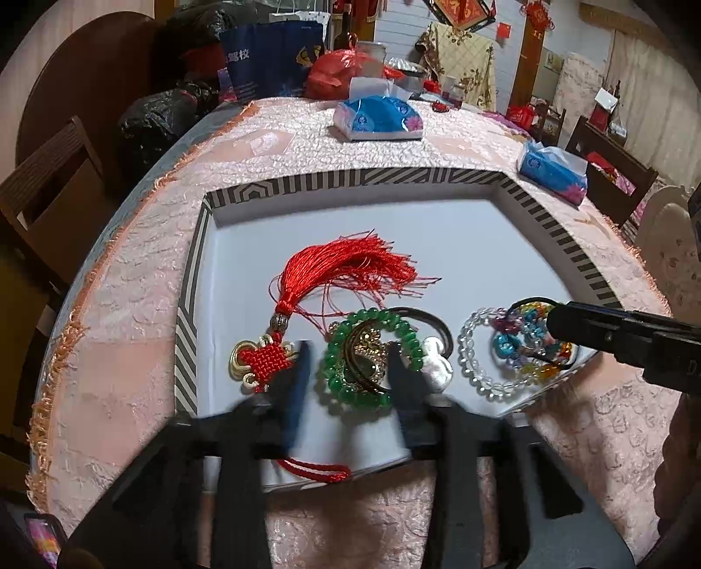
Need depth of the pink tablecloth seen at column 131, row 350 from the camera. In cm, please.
14.6 cm.
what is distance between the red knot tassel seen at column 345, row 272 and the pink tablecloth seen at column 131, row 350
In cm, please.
17.4 cm.
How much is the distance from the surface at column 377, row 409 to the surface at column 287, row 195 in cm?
19.2 cm.
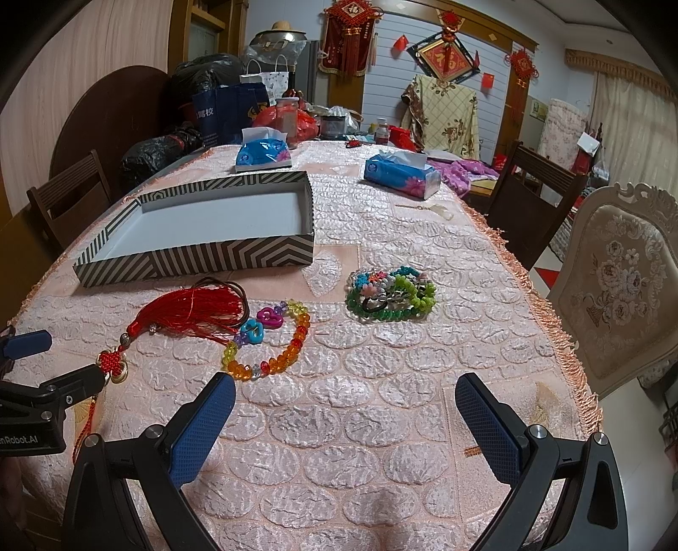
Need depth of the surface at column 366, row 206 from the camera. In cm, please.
39.4 cm.
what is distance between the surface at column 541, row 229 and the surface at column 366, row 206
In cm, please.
62.1 cm.
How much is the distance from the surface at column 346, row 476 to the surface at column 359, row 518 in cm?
2.8 cm.
